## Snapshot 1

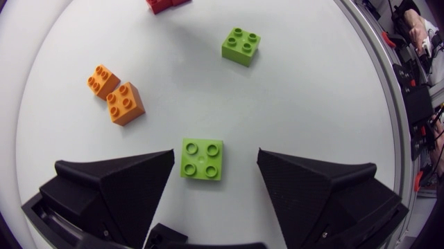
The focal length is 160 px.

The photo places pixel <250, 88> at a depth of 150 mm.
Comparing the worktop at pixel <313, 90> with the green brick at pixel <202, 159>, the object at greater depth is the worktop.
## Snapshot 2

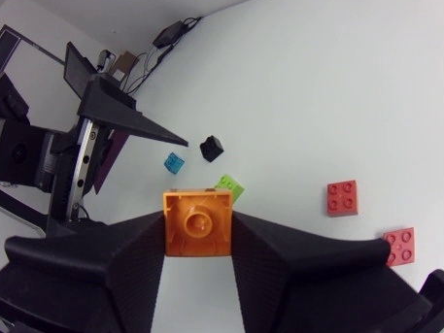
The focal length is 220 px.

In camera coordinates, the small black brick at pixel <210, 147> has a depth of 359 mm.
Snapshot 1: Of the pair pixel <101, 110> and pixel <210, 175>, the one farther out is pixel <101, 110>.
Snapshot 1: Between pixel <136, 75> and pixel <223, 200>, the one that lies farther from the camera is pixel <136, 75>.
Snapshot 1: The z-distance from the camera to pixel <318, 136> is 134 mm.
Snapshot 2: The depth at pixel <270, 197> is 272 mm.
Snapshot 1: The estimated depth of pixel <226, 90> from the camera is 151 mm.
